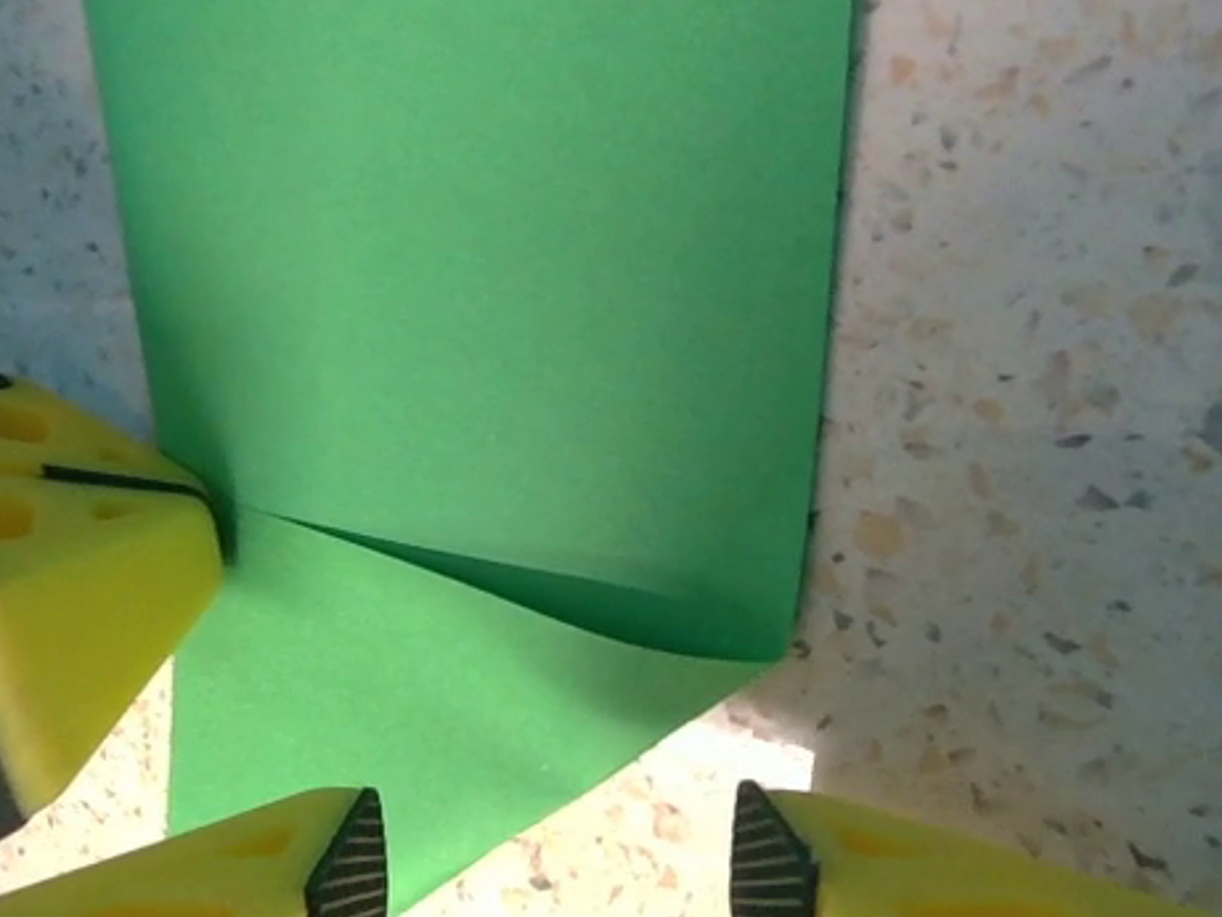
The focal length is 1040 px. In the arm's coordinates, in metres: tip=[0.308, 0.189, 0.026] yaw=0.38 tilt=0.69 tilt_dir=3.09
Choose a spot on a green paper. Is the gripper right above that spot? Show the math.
Green paper: pixel (473, 91)
Where the gripper would land: (666, 758)
Gap right in the image ≈ -0.023 m
Gap up in the image ≈ 0.067 m
Image right, in the arm's axes = (cos(yaw), sin(yaw)) = (cos(0.38), sin(0.38)) = (0.929, 0.371)
Image up, in the arm's axes = (-sin(yaw), cos(yaw)) = (-0.371, 0.929)
Move = gap right * image right + gap up * image up = -0.023 * (0.929, 0.371) + 0.067 * (-0.371, 0.929) = (-0.046, 0.054) m
Target = tip + move = (0.308, 0.189) + (-0.046, 0.054) = (0.262, 0.243) m
Distance to move = sqrt((-0.046)^2 + 0.054^2) = 0.071 m
Lined up (within 0.02 m)? 0.071 >= 0.02, so no
